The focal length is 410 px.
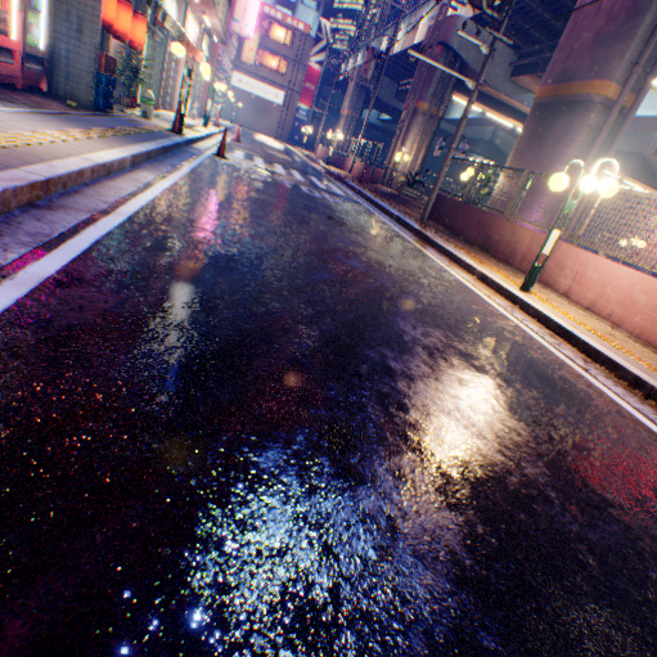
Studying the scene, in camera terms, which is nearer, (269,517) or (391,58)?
(269,517)

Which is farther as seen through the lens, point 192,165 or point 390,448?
point 192,165

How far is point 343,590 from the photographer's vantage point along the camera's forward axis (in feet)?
4.46

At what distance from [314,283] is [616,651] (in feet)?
11.7

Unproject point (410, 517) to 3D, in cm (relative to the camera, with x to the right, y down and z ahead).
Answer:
(36, 82, 174)

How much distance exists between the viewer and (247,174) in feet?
35.9

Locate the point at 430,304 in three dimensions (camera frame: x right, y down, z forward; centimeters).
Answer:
(131, -30, 513)

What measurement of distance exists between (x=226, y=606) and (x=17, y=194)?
354 centimetres

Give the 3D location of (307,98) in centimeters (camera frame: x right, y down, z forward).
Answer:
(-234, -2902, 5301)

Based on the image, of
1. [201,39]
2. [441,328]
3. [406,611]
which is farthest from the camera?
[201,39]

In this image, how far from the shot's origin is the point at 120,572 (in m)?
1.22

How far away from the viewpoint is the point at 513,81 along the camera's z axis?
74.1 feet

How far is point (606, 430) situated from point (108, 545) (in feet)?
11.9

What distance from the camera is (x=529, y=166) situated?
12.7m

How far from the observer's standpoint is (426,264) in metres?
7.73

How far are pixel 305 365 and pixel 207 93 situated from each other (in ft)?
104

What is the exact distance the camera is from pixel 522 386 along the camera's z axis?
3580 mm

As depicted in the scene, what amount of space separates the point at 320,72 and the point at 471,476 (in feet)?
198

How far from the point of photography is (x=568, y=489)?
91.0 inches

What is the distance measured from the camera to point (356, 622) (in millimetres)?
1274

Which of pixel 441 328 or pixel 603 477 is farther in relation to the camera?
pixel 441 328

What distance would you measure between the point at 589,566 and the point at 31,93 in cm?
1206

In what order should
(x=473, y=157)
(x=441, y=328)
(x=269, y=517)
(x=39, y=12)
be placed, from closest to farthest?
(x=269, y=517) → (x=441, y=328) → (x=39, y=12) → (x=473, y=157)
